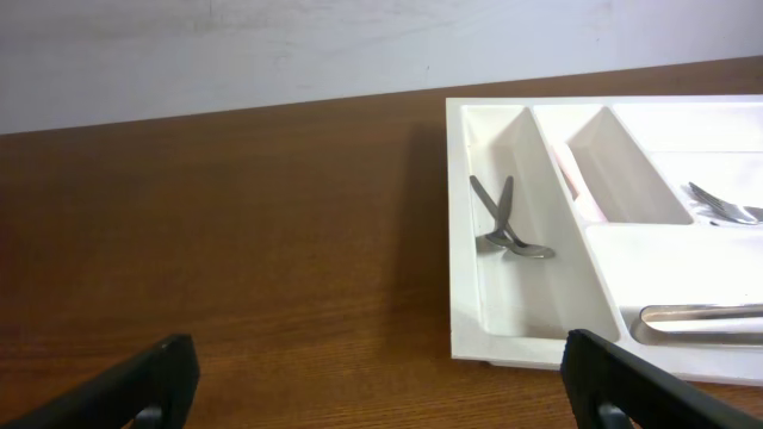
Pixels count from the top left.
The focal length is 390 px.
**Looking down the gripper's axis, how far ahead of the tips is the utensil near column 732, row 215?**
9.3 inches forward.

**Going 9 inches along the direction the fingers point: short of the tray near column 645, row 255 still?**
No.

**Q: lateral offset of the tray from the end effector's fingertips.**
7.6 inches right, roughly.

